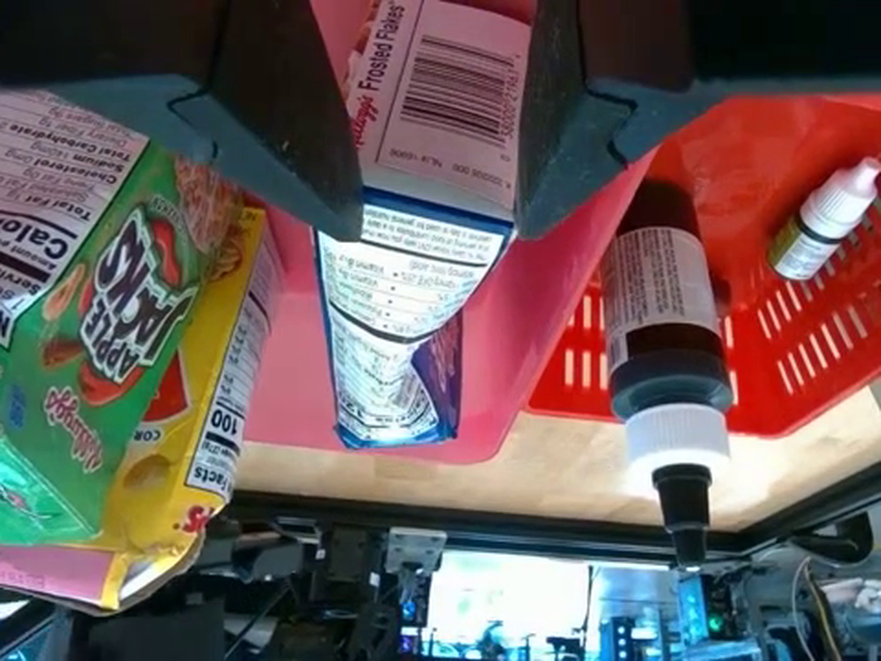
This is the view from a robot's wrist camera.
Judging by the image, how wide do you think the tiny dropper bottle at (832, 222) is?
18 millimeters
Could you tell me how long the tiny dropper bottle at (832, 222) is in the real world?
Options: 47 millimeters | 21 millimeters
47 millimeters
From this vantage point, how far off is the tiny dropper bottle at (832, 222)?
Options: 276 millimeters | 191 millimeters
191 millimeters
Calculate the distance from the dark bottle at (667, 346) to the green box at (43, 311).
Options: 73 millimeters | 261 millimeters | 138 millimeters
138 millimeters
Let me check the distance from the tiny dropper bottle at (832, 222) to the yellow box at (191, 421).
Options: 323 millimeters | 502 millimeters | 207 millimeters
207 millimeters
